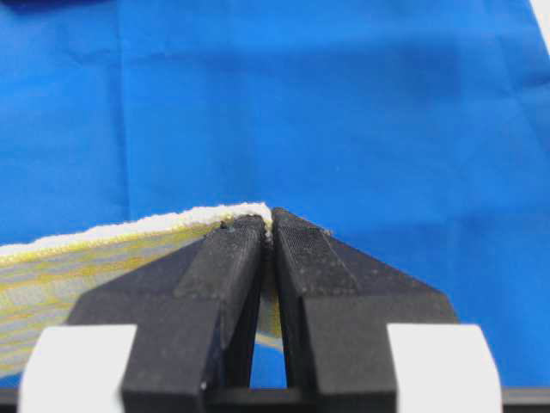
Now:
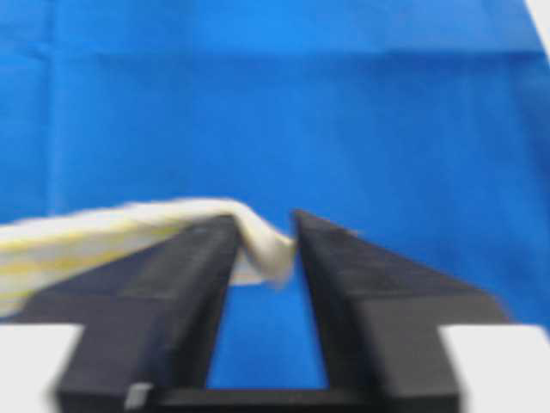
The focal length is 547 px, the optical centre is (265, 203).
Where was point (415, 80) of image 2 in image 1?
[485, 241]
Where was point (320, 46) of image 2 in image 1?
[385, 217]
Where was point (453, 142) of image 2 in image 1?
[533, 307]
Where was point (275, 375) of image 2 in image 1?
out of view
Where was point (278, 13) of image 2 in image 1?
[339, 187]
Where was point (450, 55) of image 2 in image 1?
[518, 207]
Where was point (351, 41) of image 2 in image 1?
[415, 207]
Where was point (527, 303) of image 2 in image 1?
out of view
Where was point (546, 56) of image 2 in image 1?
out of view
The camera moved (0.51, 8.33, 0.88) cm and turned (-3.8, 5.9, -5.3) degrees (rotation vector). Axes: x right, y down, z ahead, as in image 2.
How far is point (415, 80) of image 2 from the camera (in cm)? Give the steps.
In image 1: (485, 241)
Lens distortion: small
Without the rotation = (485, 241) rotated by (3.8, -5.9, 5.3) degrees = (419, 221)
Disparity in y = 221 - 80 = 141 px
Pixels from centre = 221 - 203 = 18 px
Depth = (focal length * move down - pixels from centre * move ahead) / disparity = (547 * 8.33 - 18 * 0.88) / 141 = (4556.51 - 15.84) / 141 = 4540.67 / 141 = 32.2 cm
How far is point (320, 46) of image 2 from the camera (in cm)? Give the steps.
In image 1: (385, 217)
Lens distortion: small
Without the rotation = (385, 217) rotated by (3.8, -5.9, 5.3) degrees = (327, 189)
Disparity in y = 189 - 46 = 143 px
Pixels from centre = 189 - 203 = -14 px
Depth = (focal length * move down - pixels from centre * move ahead) / disparity = (547 * 8.33 - (-14) * 0.88) / 143 = (4556.51 - (-12.32)) / 143 = 4568.83 / 143 = 31.9 cm
